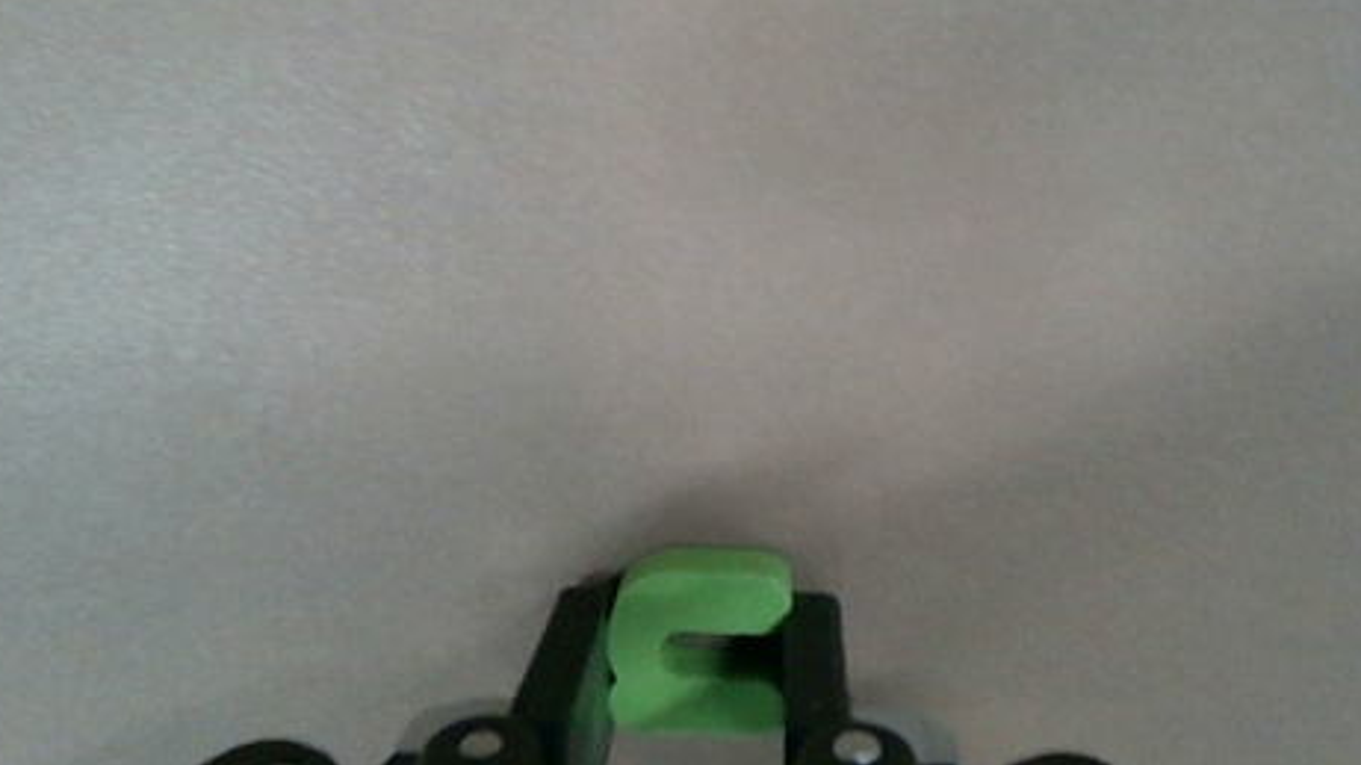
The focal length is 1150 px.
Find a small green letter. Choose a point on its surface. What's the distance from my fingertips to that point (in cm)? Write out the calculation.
Where the fingertips would meet: pixel (696, 694), depth ≈ 16.4 cm
Small green letter: pixel (698, 630), depth ≈ 14.8 cm
Ahead = object depth − fingertip depth = 14.8 − 16.4 = -1.6 cm
Right of the fingertips ≈ 0.1 cm
Down from the fingertips ≈ -1.5 cm
Straight-line distance = √(ahead² + right² + down²) = √((-1.6)² + 0.1² + (-1.5)²) = 2.2 cm
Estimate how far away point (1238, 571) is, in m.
0.15
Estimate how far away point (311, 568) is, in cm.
15.7
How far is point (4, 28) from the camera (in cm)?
14.8
